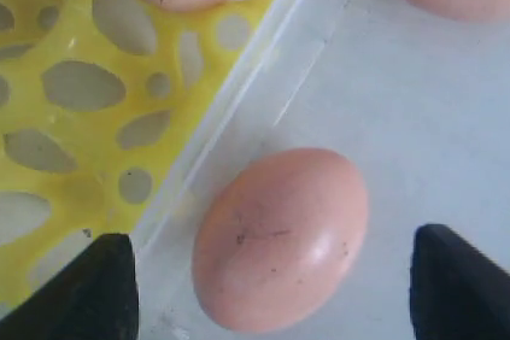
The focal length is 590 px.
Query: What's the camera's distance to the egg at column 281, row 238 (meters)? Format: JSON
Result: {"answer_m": 0.156}
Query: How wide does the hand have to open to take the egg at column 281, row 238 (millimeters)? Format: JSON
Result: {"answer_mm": 43}
